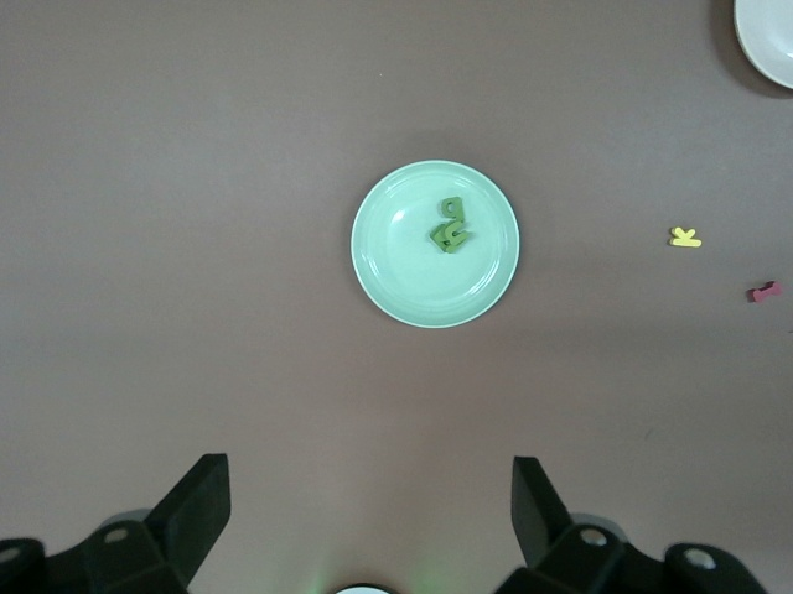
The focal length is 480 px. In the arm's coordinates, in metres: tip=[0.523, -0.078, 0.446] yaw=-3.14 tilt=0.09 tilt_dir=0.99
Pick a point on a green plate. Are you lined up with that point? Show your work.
Green plate: at (428, 287)
Spot straight below the gripper: (410, 292)
Gap right in the image ≈ 0.022 m
Gap up in the image ≈ 0.007 m
Image right, in the arm's axes = (cos(yaw), sin(yaw)) = (cos(-3.14), sin(-3.14)) = (-1.000, -0.002)
Image up, in the arm's axes = (-sin(yaw), cos(yaw)) = (0.002, -1.000)
Move = gap right × image right + gap up × image up = 0.022 × (-1.000, -0.002) + 0.007 × (0.002, -1.000) = (-0.022, -0.007) m
New position = tip + move = (0.523, -0.078) + (-0.022, -0.007) = (0.501, -0.085) m
Distance to move = √((-0.022)² + (-0.007)²) = 0.023 m
Lined up (within 0.02 m)? 0.023 ≥ 0.02, so no
